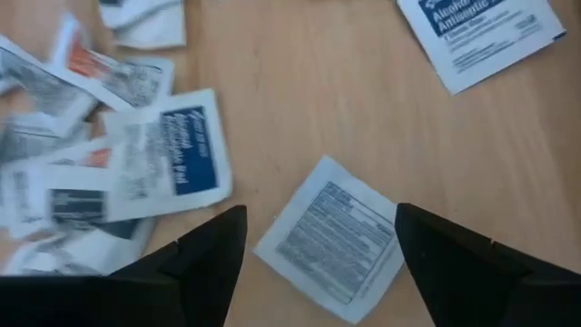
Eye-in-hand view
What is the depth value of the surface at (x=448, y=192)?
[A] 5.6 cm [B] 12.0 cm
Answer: [B]
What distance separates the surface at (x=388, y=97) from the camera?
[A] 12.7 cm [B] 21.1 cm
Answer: [A]
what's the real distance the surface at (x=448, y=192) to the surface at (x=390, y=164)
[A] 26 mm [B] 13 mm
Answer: [A]
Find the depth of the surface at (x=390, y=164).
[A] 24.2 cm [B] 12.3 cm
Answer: [B]
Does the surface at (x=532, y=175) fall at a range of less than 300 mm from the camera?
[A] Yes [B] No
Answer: [A]
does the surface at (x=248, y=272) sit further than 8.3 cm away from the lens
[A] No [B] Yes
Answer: [B]
